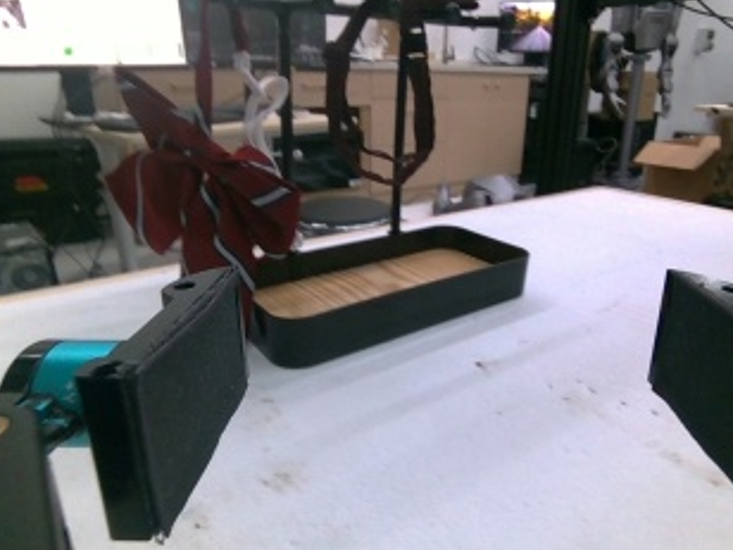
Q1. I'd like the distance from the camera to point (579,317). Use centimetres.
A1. Somewhere near 33.6 centimetres.

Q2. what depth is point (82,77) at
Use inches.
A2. Somewhere near 61.9 inches.

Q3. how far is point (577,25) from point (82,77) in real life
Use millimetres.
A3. approx 1427 millimetres

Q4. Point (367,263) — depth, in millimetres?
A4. It's about 404 millimetres away.

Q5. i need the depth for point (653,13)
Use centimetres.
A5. It's 305.8 centimetres away.

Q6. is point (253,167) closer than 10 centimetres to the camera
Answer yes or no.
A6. No

